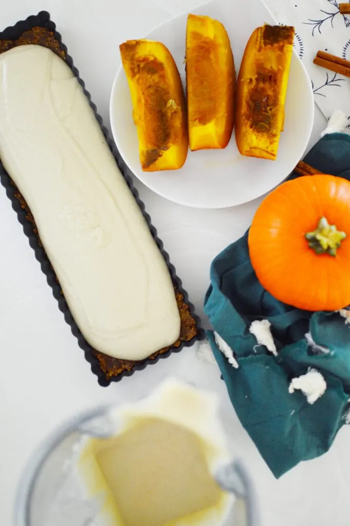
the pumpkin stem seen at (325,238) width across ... 0.035 m
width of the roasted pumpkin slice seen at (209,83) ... 0.048 m
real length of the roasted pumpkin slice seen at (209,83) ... 0.131 m
